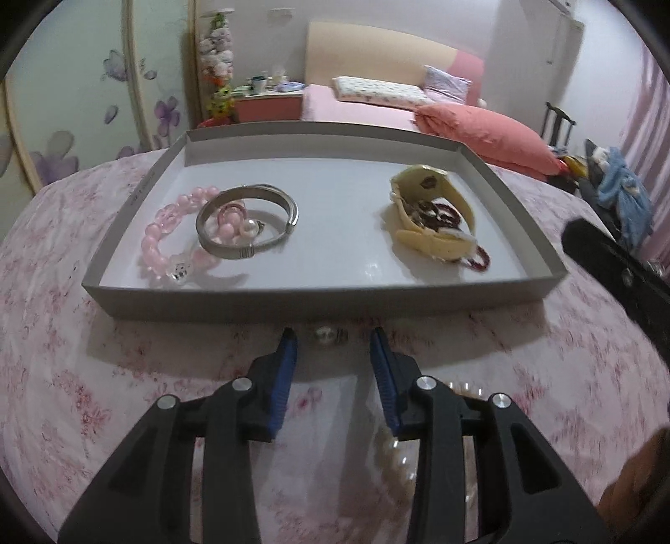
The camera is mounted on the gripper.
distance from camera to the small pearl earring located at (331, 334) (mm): 128
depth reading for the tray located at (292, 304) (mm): 114
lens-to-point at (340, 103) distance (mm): 1286
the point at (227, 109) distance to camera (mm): 1476
